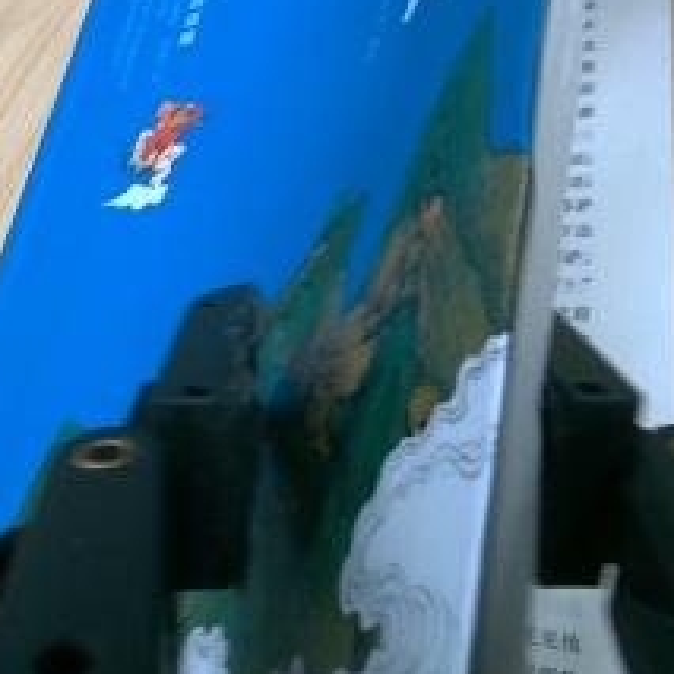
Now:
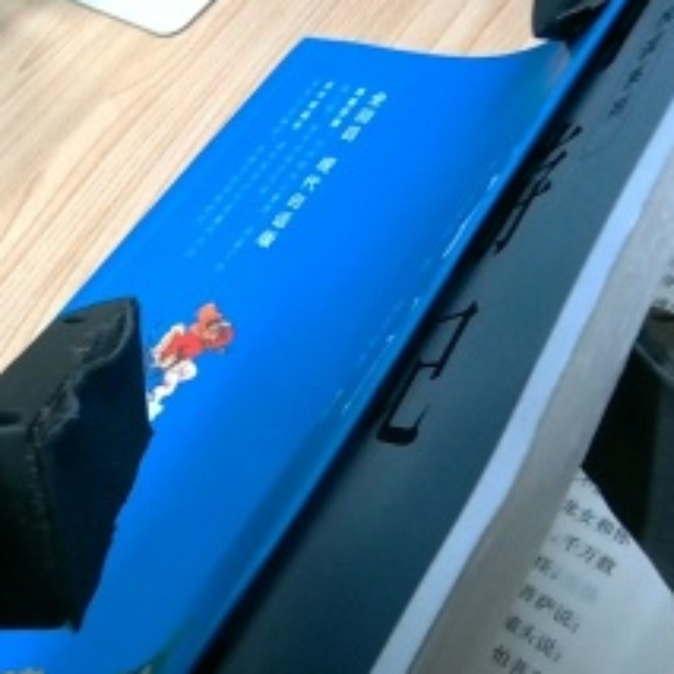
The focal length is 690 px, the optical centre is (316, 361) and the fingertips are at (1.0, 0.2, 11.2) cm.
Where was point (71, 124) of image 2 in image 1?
out of view
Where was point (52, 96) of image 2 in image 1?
out of view
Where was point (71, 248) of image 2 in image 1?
[4, 176]
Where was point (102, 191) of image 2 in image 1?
[26, 117]
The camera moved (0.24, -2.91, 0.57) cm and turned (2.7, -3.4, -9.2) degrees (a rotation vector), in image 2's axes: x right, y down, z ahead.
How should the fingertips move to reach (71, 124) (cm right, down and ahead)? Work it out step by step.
Same point in image 1: out of view, so can't triangulate
Depth by eye ≈ 27.9 cm
Right of the camera = (x - centre x) × depth / focal length = (71 - 316) × 27.9 / 690 = -9.9 cm
Down from the camera = (y - centre y) × depth / focal length = (124 - 361) × 27.9 / 690 = -9.6 cm
From the fingertips = (right, down, depth) - fingertips = (-9.9, -9.6, 27.9) - (1.0, 0.2, 11.2) = (-10.9, -9.8, 16.7) cm
If I closed now, would that point be between the fingertips? no
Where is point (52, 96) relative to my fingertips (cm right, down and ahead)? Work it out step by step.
Same point in image 1: out of view, so can't triangulate
Depth by eye ≈ 29.2 cm
Right of the camera ≈ -11.3 cm
Down from the camera ≈ -11.3 cm
From the fingertips = (right, down, depth) - fingertips = (-11.3, -11.3, 29.2) - (1.0, 0.2, 11.2) = (-12.3, -11.5, 18.0) cm
If I closed now, would that point be between the fingertips? no
